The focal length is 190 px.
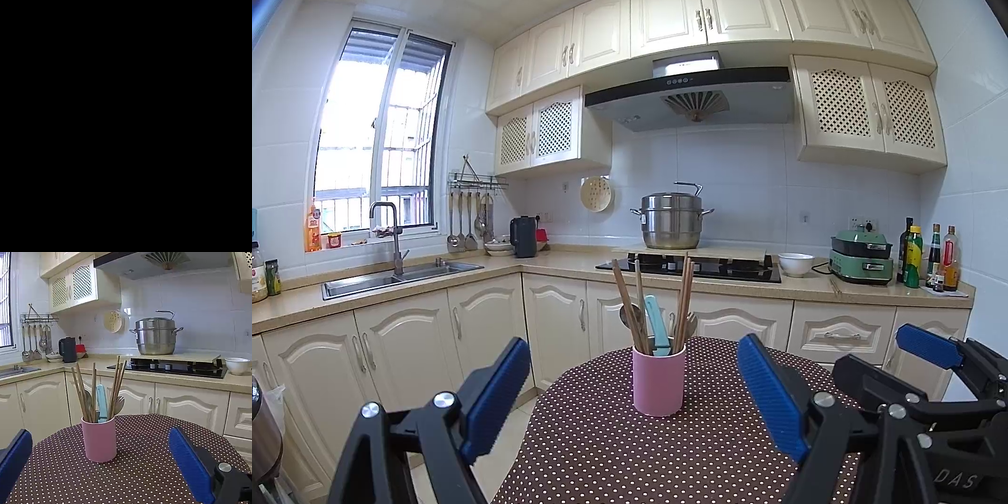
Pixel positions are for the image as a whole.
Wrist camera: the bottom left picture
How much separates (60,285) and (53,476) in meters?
1.882

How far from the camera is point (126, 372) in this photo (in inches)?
44.39

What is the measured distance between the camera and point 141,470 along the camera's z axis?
0.392 m

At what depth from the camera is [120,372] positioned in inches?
17.76

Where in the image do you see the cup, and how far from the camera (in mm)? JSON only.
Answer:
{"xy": [98, 438], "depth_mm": 411}

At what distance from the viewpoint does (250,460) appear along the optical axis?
0.731 metres

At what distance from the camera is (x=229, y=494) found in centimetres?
5.7

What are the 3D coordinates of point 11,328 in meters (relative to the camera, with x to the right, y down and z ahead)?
(-1.153, -0.514, 1.607)

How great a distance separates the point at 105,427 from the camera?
41.2cm

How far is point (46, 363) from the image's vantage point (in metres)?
1.717

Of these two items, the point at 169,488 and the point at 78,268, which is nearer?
the point at 169,488

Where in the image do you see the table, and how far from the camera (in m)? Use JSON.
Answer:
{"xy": [114, 494], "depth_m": 0.315}

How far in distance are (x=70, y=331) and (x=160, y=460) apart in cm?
201.6

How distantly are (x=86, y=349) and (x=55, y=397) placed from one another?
0.834 metres

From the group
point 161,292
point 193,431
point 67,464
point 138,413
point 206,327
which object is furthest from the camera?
point 161,292

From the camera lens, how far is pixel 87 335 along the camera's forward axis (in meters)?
2.042

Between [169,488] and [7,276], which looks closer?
[169,488]

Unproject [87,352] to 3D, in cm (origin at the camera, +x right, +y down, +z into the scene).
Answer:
(-43.4, -28.7, 209.3)

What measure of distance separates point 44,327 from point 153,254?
1.375 meters
